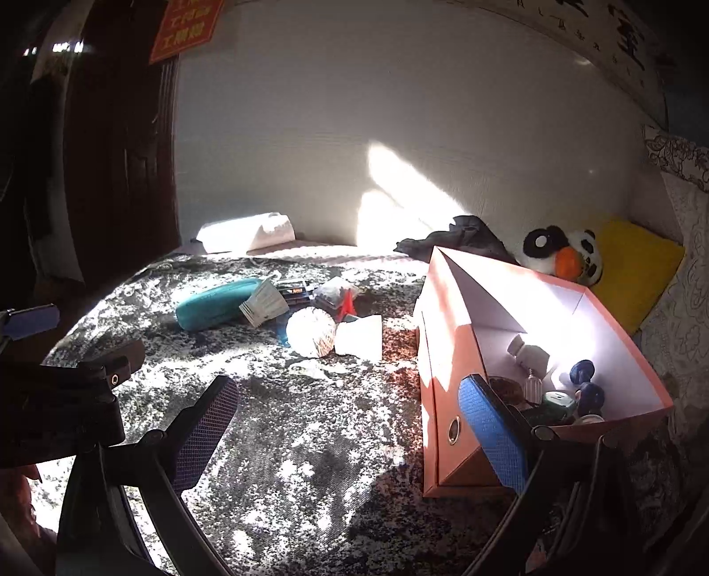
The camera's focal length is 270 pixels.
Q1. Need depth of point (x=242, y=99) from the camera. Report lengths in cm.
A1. 58.8 centimetres

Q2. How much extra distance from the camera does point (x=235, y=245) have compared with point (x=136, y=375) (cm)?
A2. 32.4 centimetres

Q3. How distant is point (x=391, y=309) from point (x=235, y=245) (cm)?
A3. 38.9 centimetres

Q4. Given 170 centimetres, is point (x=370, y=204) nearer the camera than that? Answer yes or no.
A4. yes

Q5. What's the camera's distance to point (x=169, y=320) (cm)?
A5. 36.5 centimetres

